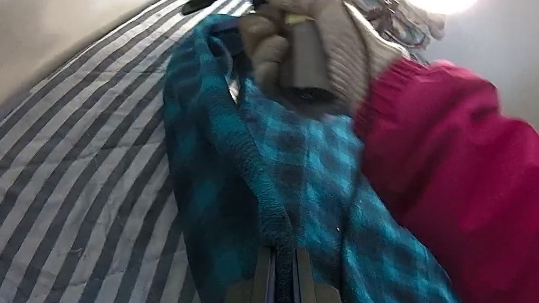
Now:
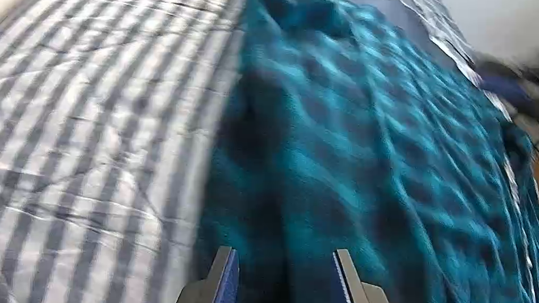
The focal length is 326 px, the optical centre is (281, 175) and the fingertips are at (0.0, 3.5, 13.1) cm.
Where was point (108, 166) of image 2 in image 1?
[122, 273]
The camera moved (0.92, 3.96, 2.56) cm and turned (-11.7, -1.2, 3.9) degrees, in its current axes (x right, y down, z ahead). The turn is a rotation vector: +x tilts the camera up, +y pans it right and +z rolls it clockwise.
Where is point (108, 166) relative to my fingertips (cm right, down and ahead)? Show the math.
Match in image 1: (122, 273)
Lens distortion: too large to triangulate
Depth ≈ 19.1 cm
Right of the camera ≈ -11.3 cm
Down from the camera ≈ -0.6 cm
From the fingertips = (right, down, depth) - fingertips = (-11.3, -0.6, 19.1) - (0.0, 3.5, 13.1) = (-11.3, -4.1, 6.0) cm
Between the fingers? no
